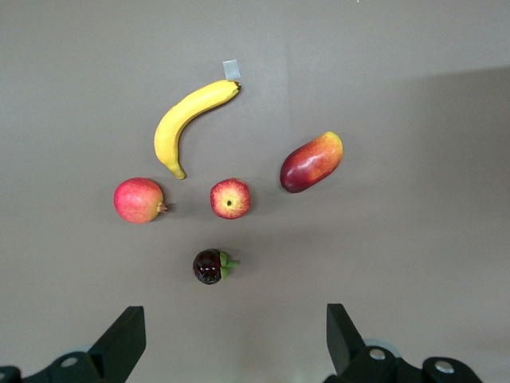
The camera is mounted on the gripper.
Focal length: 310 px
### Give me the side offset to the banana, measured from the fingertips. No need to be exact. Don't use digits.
left five centimetres

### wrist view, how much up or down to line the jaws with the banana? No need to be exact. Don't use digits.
up twenty centimetres

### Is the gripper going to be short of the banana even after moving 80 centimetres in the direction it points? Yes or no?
no

